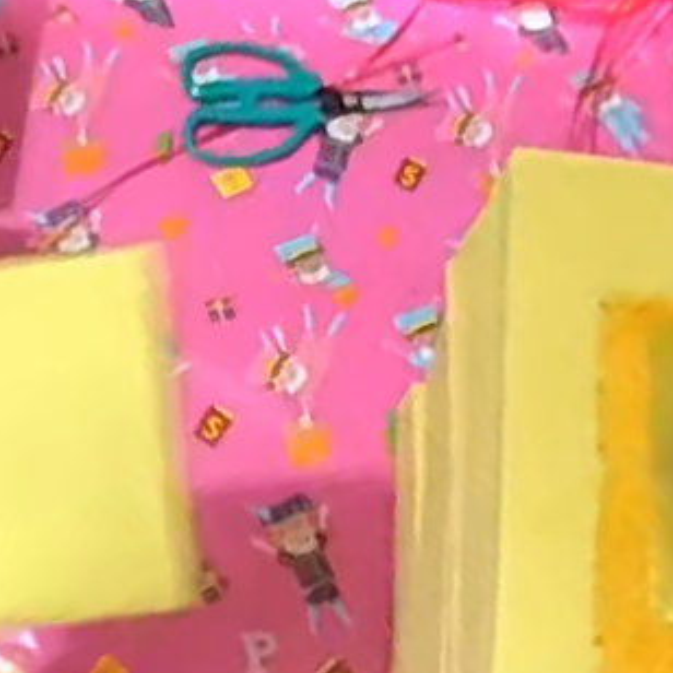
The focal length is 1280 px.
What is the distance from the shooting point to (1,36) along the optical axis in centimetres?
78.7

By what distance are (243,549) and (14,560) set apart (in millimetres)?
289

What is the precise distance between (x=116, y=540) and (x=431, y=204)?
0.439 meters

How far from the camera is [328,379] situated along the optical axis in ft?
2.394

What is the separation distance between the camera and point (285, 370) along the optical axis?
2.382 ft

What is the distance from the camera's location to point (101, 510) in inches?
15.67

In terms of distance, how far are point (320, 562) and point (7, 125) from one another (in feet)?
1.059

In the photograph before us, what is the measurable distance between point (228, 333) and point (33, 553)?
34.3cm

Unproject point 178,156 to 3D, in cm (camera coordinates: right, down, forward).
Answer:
(-9.5, -10.8, 77.0)

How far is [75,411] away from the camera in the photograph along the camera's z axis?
40.2cm

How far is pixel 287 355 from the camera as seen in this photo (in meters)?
0.731

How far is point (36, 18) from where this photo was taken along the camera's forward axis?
0.797m

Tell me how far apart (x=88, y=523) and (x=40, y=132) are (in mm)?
424

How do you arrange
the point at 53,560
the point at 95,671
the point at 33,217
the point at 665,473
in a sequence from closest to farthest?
the point at 53,560, the point at 665,473, the point at 95,671, the point at 33,217

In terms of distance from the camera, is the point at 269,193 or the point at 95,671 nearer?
the point at 95,671

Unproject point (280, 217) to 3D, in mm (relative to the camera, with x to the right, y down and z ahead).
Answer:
(-34, -70, 765)

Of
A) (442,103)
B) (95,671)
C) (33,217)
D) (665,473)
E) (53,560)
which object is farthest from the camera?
(442,103)

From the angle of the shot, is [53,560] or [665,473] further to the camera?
[665,473]

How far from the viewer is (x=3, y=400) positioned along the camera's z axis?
404 mm

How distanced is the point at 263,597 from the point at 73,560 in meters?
0.287

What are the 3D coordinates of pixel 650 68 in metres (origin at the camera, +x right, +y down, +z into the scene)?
(0.193, -0.166, 0.842)

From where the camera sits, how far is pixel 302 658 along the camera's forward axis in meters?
0.660

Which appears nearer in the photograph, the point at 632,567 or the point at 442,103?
the point at 632,567
